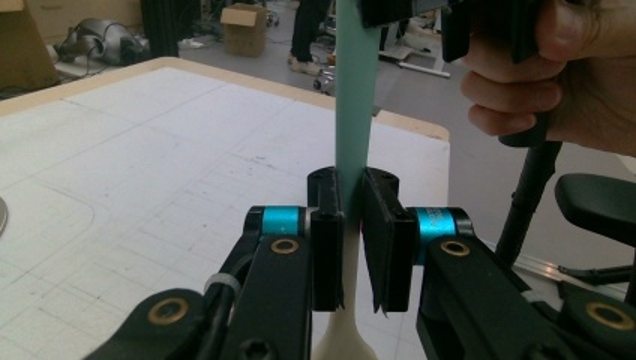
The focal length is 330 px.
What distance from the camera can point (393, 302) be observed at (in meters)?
0.079

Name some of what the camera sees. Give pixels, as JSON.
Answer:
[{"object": "green strip", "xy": [356, 90]}]

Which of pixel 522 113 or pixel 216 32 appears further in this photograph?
pixel 216 32

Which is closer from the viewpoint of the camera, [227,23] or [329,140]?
[329,140]

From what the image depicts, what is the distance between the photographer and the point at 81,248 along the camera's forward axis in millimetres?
241

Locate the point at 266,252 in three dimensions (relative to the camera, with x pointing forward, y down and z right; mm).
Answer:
(66, 15, -10)

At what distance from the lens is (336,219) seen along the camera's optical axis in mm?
74

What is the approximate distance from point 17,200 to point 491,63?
14.27 inches

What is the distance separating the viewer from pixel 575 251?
1.345 metres

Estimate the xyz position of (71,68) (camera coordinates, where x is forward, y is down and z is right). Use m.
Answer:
(2.010, -0.696, -1.539)

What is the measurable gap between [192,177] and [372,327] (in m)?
0.220

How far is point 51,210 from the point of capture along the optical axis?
26.7cm

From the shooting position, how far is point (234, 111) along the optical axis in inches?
18.20

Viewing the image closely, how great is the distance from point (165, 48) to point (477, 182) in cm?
152.1

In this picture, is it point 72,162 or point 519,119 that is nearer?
point 519,119

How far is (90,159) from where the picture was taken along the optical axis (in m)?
0.330

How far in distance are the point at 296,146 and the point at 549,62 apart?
29.4 centimetres

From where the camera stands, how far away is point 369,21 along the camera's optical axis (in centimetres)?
7.9
